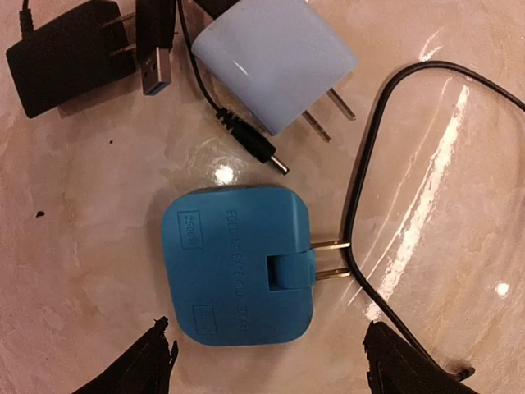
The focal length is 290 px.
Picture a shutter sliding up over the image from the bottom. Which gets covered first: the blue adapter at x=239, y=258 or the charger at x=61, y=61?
The blue adapter.
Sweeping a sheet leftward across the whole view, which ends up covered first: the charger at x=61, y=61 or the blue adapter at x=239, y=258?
The blue adapter.
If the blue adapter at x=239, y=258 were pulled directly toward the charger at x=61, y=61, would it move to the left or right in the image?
Left.
